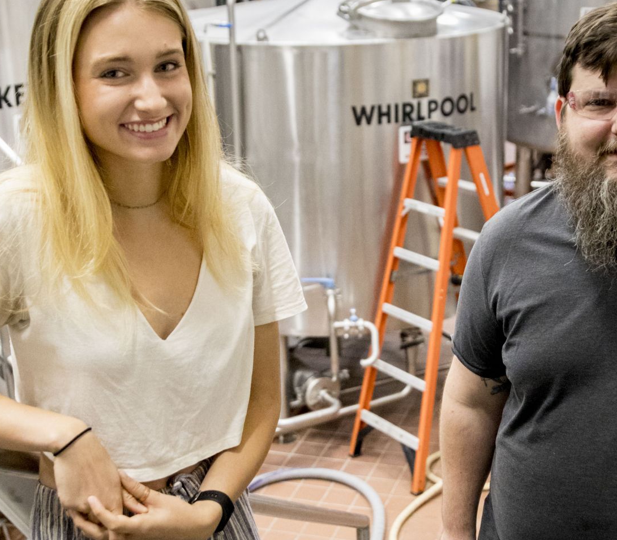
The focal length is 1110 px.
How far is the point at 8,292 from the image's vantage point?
142 centimetres

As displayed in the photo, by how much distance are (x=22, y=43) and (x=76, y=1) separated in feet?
10.5

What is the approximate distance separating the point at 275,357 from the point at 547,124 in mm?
6213

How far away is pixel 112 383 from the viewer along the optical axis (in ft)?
4.73

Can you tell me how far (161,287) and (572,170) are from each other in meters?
0.65

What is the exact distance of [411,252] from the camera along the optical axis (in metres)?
4.72

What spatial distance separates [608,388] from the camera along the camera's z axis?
1.57m

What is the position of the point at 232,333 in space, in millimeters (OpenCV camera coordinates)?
(-104, 87, 1533)

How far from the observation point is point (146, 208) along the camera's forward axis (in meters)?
1.54

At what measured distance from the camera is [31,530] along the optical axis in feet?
4.98

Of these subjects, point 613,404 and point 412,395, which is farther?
point 412,395

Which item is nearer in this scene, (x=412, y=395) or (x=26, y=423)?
(x=26, y=423)

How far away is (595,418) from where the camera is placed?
5.20 feet

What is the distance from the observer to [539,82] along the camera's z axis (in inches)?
303

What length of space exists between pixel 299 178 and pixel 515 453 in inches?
126

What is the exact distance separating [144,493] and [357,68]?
11.5 ft

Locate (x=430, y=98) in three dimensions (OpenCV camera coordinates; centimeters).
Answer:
(54, -76, 492)

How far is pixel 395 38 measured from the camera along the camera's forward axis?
15.7 feet

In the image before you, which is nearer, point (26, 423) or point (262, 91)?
point (26, 423)

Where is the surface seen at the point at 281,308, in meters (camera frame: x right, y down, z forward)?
(-0.04, 0.06, 1.62)

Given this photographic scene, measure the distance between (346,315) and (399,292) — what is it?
0.26 m
